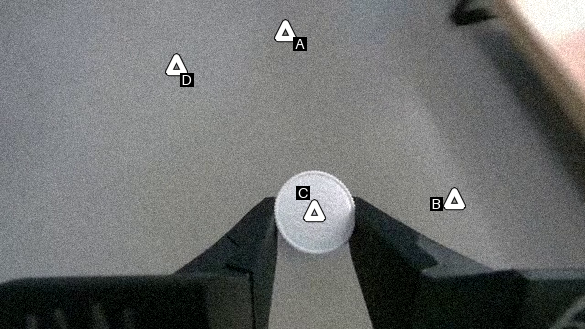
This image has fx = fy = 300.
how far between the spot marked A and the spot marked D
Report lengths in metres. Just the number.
0.092
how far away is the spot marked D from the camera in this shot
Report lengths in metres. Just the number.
0.234
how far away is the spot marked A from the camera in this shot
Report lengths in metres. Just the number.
0.244
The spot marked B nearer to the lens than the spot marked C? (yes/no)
no
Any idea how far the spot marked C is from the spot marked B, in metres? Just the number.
0.136
